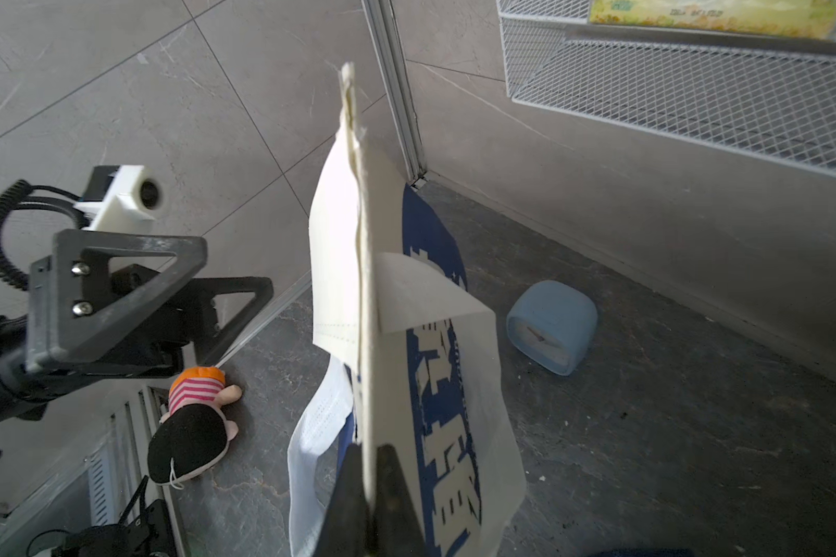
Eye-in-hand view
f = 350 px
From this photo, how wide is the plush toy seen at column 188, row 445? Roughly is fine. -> 10 cm.
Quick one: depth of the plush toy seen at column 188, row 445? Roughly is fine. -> 49 cm.
